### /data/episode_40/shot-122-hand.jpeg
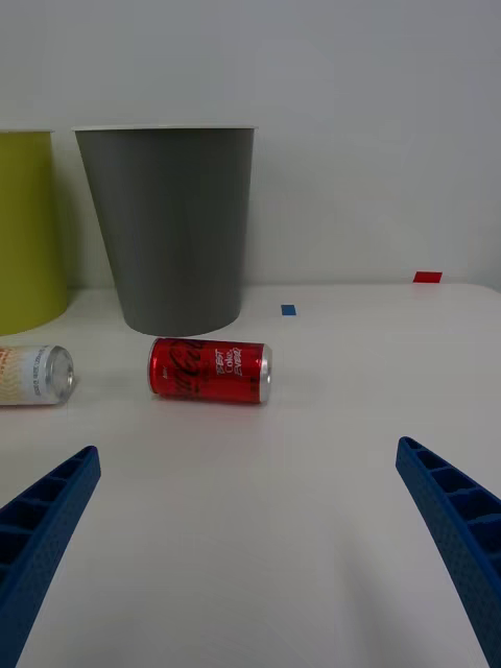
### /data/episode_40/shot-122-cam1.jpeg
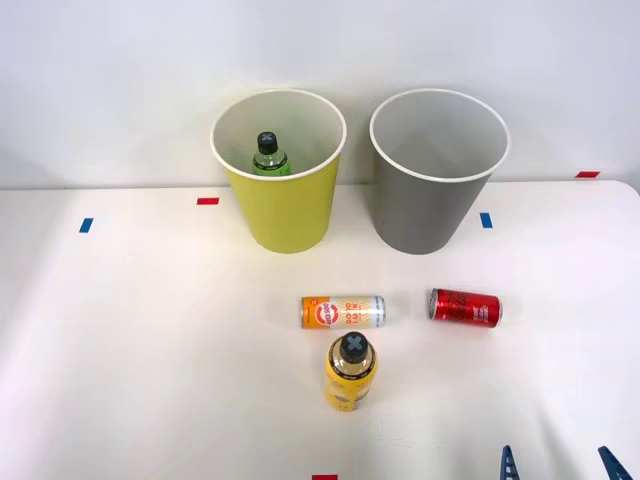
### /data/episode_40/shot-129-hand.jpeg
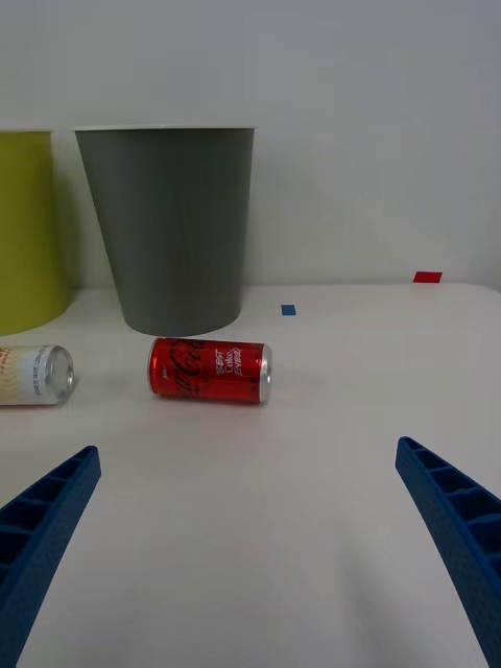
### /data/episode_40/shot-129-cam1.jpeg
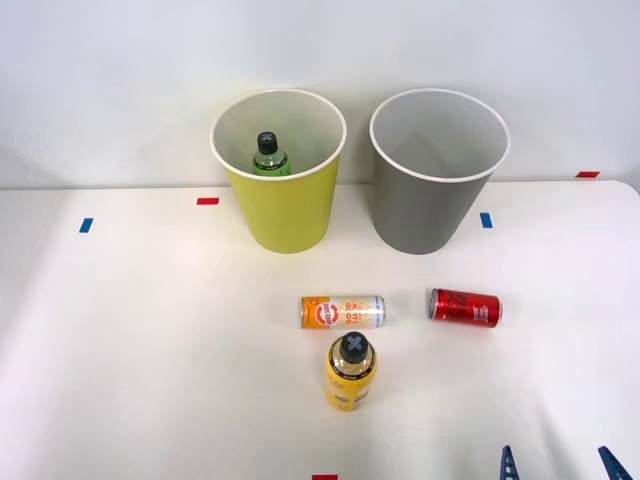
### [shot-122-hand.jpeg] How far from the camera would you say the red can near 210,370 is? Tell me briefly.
Estimated at 35.1 cm.

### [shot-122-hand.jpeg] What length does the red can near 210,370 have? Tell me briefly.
10.6 cm, roughly.

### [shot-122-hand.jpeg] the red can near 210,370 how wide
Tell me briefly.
Looks like 5.5 cm.

